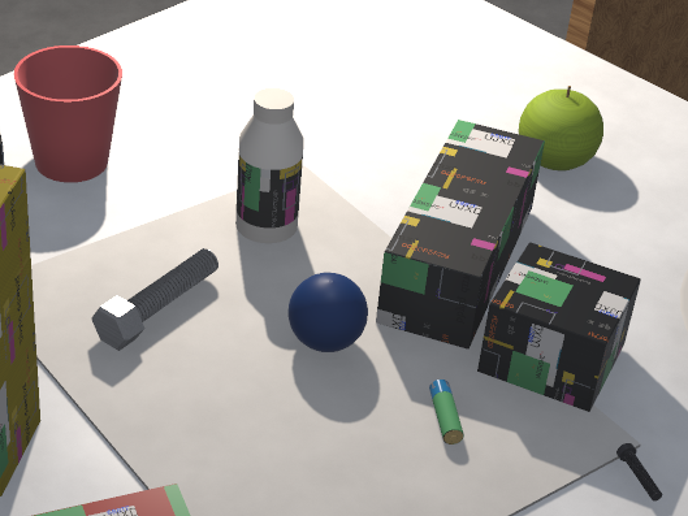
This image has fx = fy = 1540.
Checking the spot at pixel (526,230) against the box at (558,325), the farther from the camera turns out to be the spot at pixel (526,230).
The real-world distance between the bottle at (269,169) and the box at (558,325) is approximately 25 centimetres.
The bottle at (269,169) lies at roughly 115 centimetres from the camera.
In this image, the depth of the spot at pixel (99,319) is roughly 108 centimetres.
The distance of the spot at pixel (526,230) from the spot at pixel (438,225) is about 14 centimetres.
The spot at pixel (453,269) and the spot at pixel (424,141) differ in depth, and the closer of them is the spot at pixel (453,269).
The distance from the camera to the spot at pixel (438,225) is 112 centimetres.
Seen from the camera, the spot at pixel (200,251) lies at a depth of 114 centimetres.
